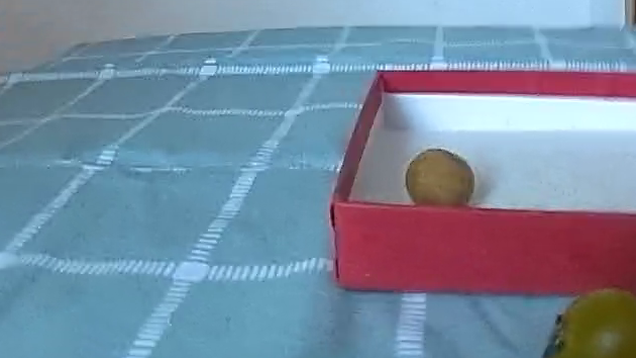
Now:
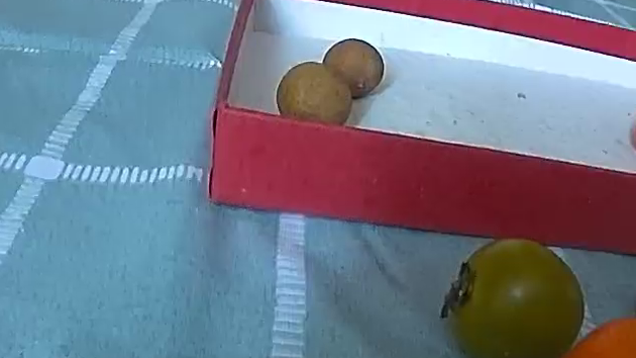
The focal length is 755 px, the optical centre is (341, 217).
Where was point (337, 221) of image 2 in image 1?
[455, 295]
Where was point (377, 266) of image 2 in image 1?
[491, 332]
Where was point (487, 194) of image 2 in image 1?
[590, 254]
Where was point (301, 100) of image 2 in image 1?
[422, 187]
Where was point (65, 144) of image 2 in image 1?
[210, 249]
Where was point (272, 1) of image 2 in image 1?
[400, 100]
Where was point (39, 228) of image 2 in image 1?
[185, 321]
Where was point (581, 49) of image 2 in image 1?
out of view
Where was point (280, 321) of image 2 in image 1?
out of view
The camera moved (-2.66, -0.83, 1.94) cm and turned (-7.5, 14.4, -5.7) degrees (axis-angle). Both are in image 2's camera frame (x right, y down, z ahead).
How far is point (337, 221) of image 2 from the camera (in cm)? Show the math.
Same point in image 1: (455, 295)
Lens distortion: small
Without the rotation = (455, 295) rotated by (7.5, -14.4, 5.7) degrees = (261, 197)
Disparity in x = 261 - 337 = -76 px
Pixels from centre = 261 - 341 = -80 px
Depth = (focal length * move right - pixels from centre * move ahead) / disparity = (755 * (-2.66) - (-80) * 1.94) / (-76) = (-2008.3 - (-155.2)) / (-76) = -1853.1 / (-76) = 24.4 cm
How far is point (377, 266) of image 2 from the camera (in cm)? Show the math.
Same point in image 1: (491, 332)
Lens distortion: small
Without the rotation = (491, 332) rotated by (7.5, -14.4, 5.7) degrees = (292, 235)
Disparity in x = 292 - 377 = -85 px
Pixels from centre = 292 - 341 = -49 px
Depth = (focal length * move right - pixels from centre * move ahead) / disparity = (755 * (-2.66) - (-49) * 1.94) / (-85) = (-2008.3 - (-95.06)) / (-85) = -1913.24 / (-85) = 22.5 cm
